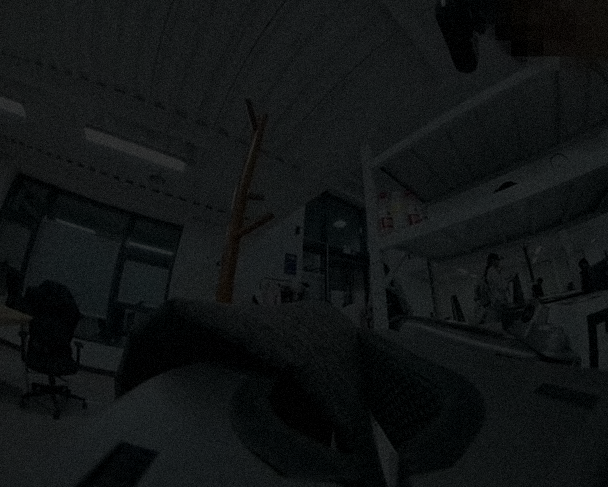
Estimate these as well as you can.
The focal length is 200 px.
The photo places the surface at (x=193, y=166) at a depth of 2.65 meters.
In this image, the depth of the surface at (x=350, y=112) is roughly 1.73 meters.
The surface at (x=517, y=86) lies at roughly 0.37 meters from the camera.
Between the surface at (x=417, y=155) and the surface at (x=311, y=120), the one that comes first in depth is the surface at (x=417, y=155).
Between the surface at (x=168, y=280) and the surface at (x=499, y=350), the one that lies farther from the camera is the surface at (x=168, y=280).
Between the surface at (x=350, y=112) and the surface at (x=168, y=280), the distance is 3.78 meters.
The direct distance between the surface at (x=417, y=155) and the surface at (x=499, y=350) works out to 1.01 meters.
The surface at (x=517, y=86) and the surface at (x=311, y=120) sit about 1.81 meters from each other.
